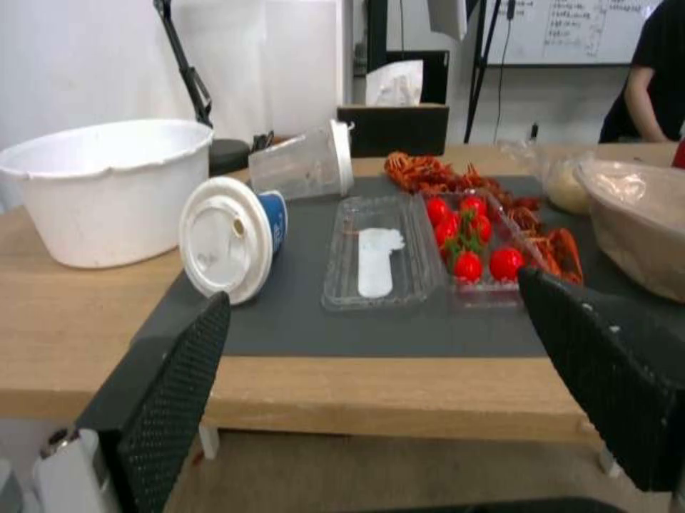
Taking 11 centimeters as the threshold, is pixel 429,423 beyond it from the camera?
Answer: Yes.
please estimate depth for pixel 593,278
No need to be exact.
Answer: 36 centimeters.
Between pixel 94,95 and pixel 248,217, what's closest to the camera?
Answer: Pixel 248,217.
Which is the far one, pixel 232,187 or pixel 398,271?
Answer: Pixel 398,271.
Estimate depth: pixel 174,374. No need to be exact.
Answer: 9 centimeters.
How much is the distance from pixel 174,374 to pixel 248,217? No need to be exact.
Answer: 24 centimeters.
